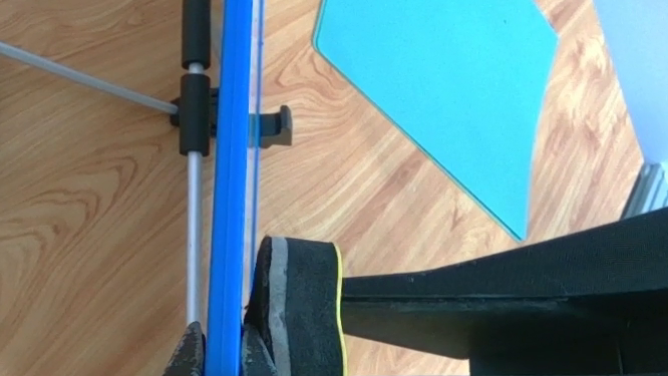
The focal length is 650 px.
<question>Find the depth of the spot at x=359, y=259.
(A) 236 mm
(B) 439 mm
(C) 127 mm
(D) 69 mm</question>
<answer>B</answer>
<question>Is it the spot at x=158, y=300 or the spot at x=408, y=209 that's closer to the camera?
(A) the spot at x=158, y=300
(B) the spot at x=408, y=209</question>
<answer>A</answer>
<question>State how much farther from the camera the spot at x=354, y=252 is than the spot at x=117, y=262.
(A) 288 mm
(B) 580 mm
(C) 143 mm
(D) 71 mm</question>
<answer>C</answer>
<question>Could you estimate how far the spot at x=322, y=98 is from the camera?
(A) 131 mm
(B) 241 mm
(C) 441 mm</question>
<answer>C</answer>
